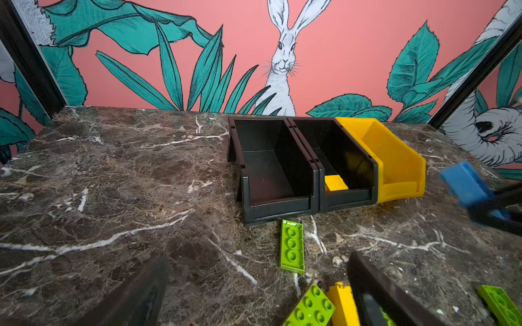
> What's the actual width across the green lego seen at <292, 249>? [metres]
Somewhere near 0.034 m.
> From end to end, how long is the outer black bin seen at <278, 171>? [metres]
Best guess, 0.179 m.
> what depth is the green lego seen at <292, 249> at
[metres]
It's roughly 0.259 m from the lens.
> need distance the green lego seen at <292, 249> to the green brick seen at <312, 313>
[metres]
Around 0.070 m, point to point.
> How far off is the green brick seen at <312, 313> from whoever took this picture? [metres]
The camera is 0.202 m from the green brick seen at <312, 313>.
